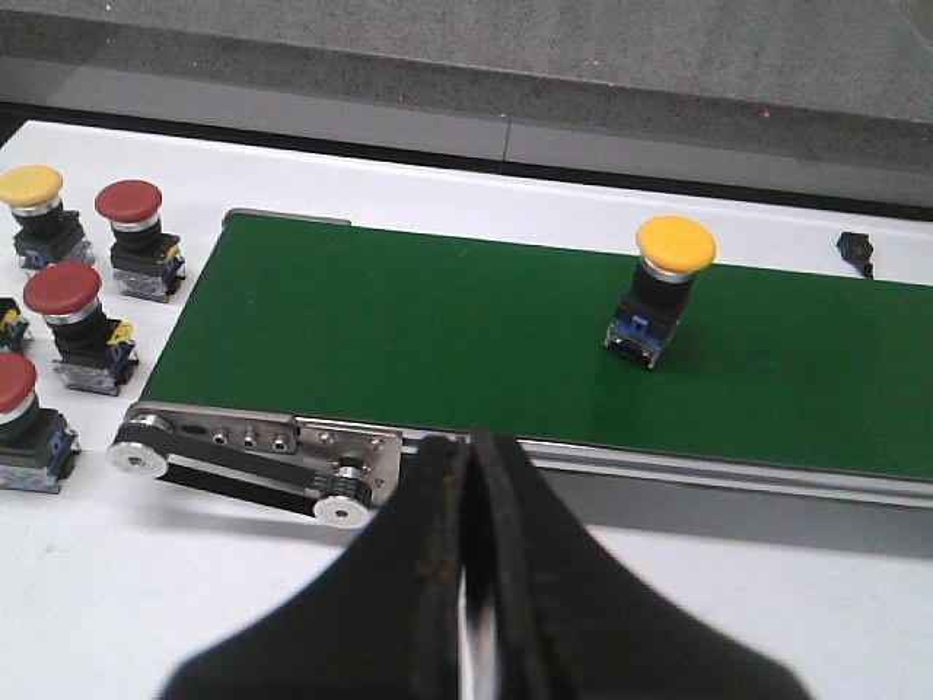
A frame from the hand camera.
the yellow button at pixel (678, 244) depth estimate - 0.339 m
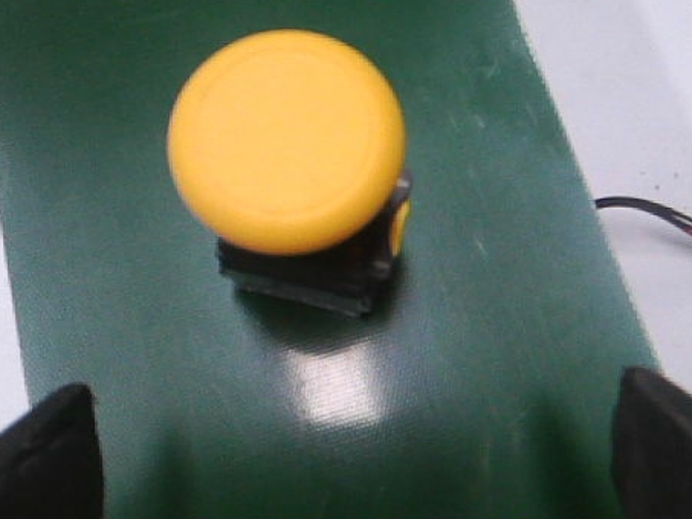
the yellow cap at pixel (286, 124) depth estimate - 0.119 m
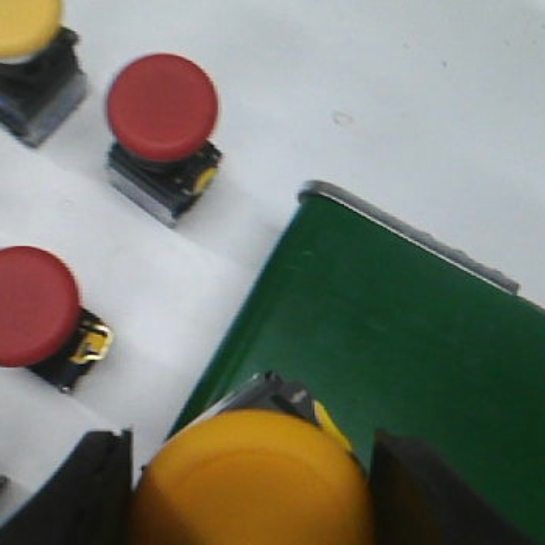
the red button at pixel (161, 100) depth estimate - 0.252 m
